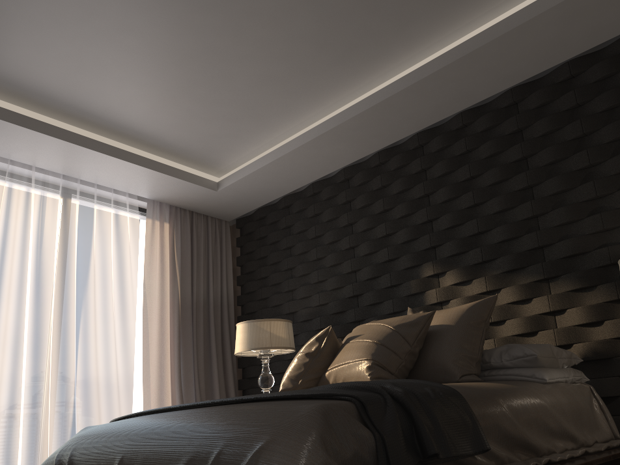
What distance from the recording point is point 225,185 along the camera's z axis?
515 centimetres

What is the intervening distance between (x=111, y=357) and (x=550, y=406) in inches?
137

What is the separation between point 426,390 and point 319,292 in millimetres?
2822

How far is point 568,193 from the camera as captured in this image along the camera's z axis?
3309 millimetres

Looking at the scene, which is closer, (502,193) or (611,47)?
(611,47)

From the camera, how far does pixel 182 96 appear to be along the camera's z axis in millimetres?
4041

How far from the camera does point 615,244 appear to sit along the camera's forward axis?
306cm

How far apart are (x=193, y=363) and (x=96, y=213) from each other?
1.55 meters

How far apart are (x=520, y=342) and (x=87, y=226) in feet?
11.4

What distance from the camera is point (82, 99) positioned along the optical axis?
4.05 meters

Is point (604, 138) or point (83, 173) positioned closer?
point (604, 138)

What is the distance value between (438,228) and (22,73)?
2.86m

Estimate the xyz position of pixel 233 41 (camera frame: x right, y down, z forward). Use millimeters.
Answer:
(-450, -1137, 3464)

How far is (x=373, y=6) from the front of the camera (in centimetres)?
318

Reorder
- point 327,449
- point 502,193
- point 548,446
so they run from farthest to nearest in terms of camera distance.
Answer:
point 502,193, point 548,446, point 327,449

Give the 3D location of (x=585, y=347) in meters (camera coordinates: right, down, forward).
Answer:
(1.53, 0.64, 3.05)

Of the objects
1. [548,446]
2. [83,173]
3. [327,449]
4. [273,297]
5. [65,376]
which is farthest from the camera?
[273,297]

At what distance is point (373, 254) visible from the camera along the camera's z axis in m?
4.46

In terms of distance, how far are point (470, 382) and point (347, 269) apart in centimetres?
206

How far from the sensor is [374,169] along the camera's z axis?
15.0 ft

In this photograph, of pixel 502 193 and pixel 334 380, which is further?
pixel 502 193

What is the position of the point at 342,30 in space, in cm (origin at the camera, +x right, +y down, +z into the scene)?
(20, -119, 339)

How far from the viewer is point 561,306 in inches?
126
